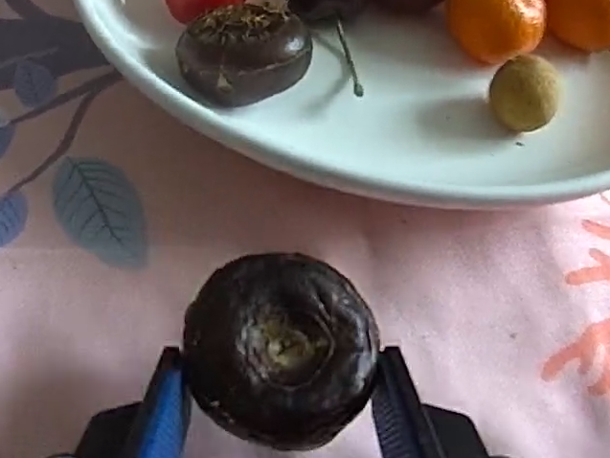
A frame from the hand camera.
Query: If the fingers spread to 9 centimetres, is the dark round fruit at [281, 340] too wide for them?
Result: Nope.
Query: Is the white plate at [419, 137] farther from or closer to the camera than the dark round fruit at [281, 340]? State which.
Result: Farther.
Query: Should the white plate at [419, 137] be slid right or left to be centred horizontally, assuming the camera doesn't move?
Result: Left.
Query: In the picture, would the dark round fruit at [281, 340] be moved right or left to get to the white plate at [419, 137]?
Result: Right.
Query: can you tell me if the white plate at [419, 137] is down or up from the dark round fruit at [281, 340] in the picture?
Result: Up.
